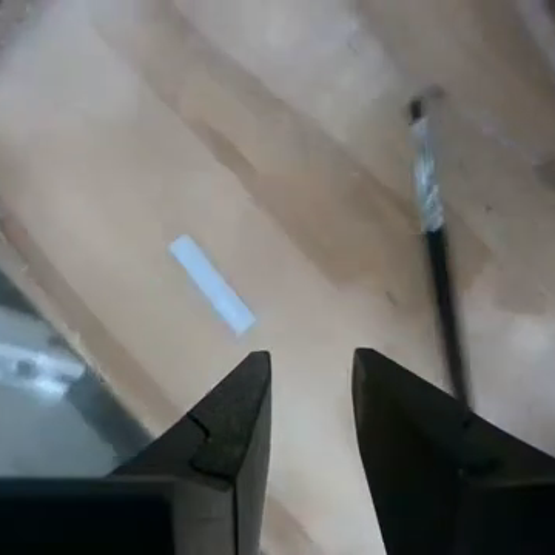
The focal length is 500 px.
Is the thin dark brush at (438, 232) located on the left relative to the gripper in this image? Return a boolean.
False

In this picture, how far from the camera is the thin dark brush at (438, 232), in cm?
15.5

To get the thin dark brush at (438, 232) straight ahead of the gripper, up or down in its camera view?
up

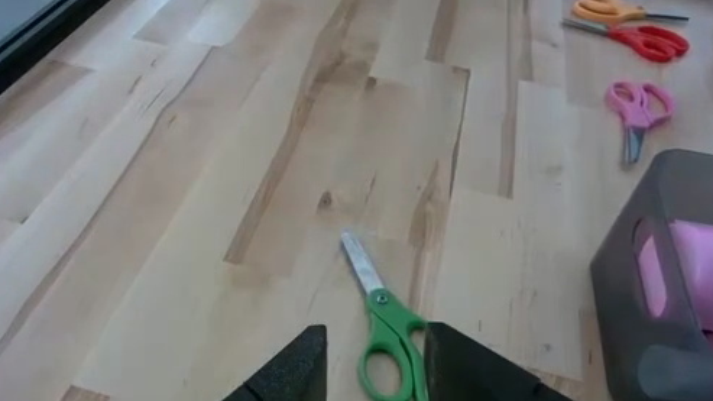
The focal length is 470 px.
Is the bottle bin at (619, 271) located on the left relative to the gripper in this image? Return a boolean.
False

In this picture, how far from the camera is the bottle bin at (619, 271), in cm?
26.4

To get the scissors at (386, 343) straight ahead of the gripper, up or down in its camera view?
down

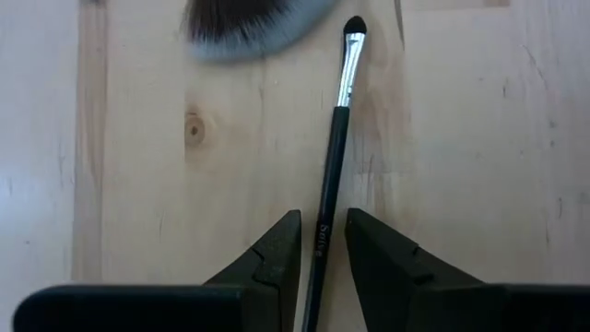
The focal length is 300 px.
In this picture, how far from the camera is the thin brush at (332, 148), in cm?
11.0

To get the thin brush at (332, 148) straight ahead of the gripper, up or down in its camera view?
up

